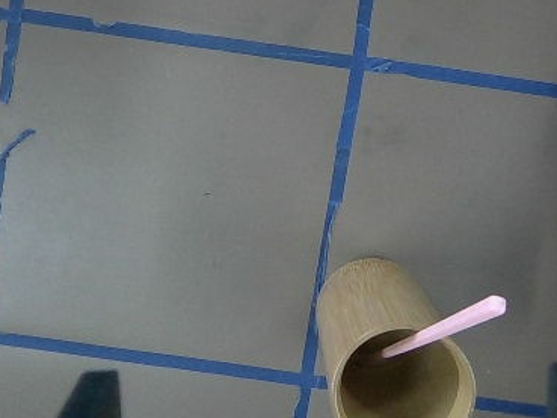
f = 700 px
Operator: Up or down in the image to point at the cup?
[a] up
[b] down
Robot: b
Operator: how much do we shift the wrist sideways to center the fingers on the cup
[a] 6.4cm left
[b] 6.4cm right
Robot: b
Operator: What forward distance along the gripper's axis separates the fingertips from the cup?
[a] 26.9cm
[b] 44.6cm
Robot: a
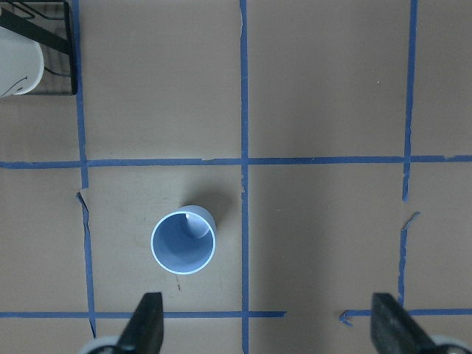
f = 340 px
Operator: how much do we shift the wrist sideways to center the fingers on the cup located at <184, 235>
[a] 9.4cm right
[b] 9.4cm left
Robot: b
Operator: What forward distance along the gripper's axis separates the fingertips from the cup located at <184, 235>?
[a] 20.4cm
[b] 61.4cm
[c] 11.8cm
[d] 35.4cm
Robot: d
